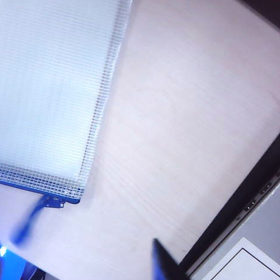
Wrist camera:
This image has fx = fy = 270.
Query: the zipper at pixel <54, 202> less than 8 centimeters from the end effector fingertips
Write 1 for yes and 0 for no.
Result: 0
